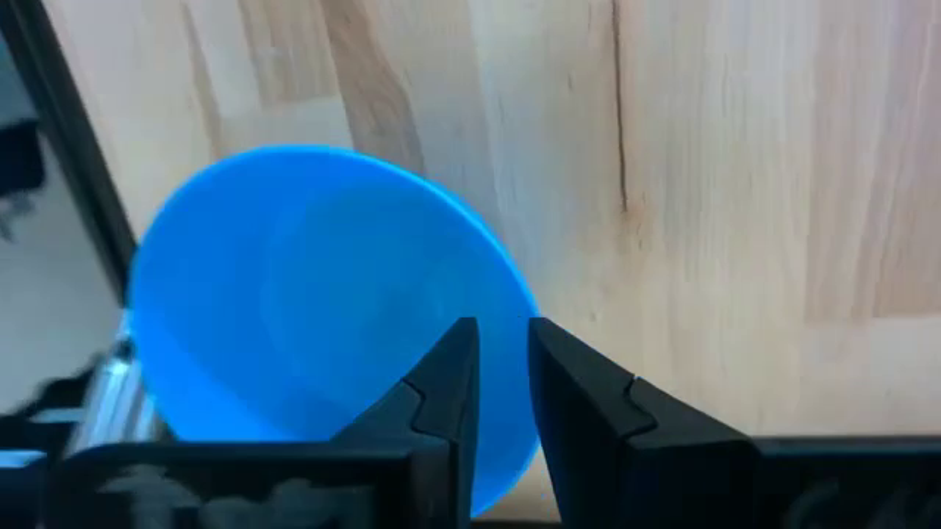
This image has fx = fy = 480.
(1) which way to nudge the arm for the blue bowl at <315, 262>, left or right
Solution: left
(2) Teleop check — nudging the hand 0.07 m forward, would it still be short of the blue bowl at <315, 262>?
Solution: no
